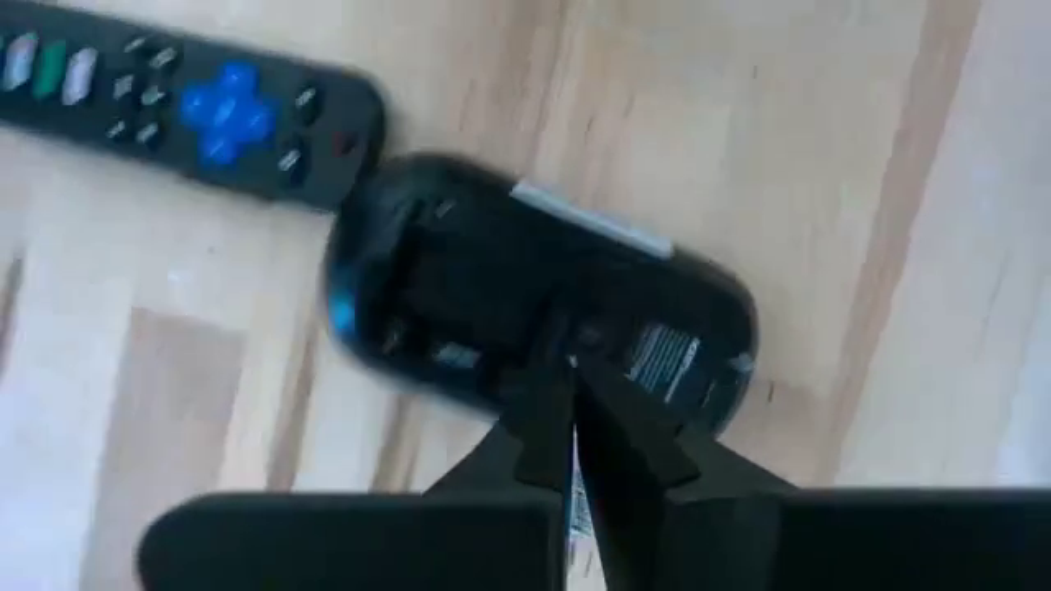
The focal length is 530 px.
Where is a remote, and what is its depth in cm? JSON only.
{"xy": [183, 102], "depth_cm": 15.0}
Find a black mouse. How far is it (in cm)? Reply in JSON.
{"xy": [534, 330], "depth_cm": 13.1}
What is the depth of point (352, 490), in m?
0.167
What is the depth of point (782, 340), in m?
0.151
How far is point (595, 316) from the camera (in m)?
0.130
